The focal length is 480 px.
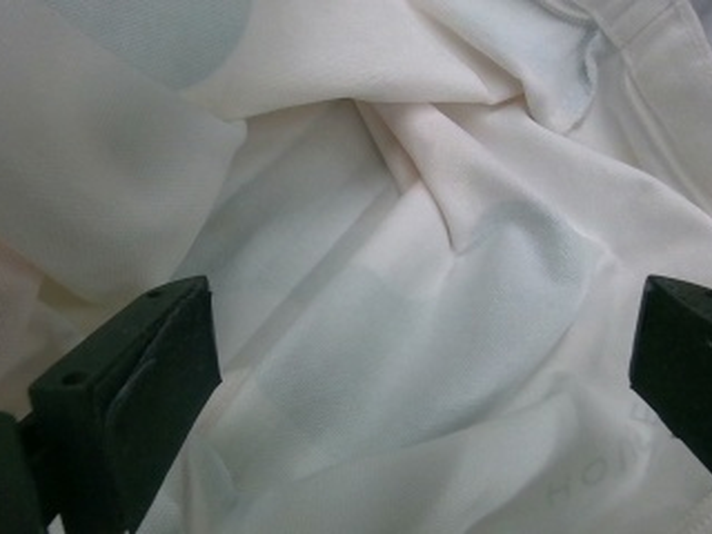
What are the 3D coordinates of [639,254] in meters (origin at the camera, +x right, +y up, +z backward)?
(0.101, 0.004, -0.167)

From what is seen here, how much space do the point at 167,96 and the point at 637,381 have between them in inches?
5.08

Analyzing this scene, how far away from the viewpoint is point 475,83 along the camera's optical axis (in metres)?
0.177

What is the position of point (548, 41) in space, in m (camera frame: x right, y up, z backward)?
(0.070, 0.083, -0.173)

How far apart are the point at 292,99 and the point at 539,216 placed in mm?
91

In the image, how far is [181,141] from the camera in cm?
12.8

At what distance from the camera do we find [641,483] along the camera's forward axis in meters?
0.128

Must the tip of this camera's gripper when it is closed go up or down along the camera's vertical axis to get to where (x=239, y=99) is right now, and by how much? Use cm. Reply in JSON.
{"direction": "up", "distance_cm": 5.8}

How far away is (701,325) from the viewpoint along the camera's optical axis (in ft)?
0.246

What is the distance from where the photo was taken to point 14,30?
3.79 inches

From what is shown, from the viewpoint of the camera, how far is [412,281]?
0.166 meters

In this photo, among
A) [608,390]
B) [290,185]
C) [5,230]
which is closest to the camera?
[5,230]

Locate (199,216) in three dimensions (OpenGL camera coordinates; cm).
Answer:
(-4.1, 1.3, -12.9)

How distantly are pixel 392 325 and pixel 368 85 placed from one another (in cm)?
7.9

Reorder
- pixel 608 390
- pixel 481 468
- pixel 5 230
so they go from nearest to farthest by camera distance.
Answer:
pixel 5 230 → pixel 481 468 → pixel 608 390

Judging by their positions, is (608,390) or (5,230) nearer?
(5,230)

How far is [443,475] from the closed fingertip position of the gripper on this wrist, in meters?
0.043

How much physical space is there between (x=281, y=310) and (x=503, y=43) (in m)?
0.124

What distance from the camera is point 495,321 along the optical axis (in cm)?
15.1

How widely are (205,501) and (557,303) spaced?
0.117 metres

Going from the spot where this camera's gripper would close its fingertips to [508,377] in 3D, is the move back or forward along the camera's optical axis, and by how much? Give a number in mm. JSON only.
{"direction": "forward", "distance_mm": 31}

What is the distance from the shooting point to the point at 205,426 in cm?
13.5

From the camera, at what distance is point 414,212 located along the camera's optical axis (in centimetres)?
17.6

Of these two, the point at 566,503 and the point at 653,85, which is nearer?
the point at 566,503

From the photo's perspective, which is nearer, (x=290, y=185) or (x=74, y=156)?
(x=74, y=156)

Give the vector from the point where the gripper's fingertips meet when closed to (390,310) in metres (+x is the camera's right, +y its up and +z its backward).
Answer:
(-0.002, -0.007, -0.046)

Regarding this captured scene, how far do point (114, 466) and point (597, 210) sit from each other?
16.6cm
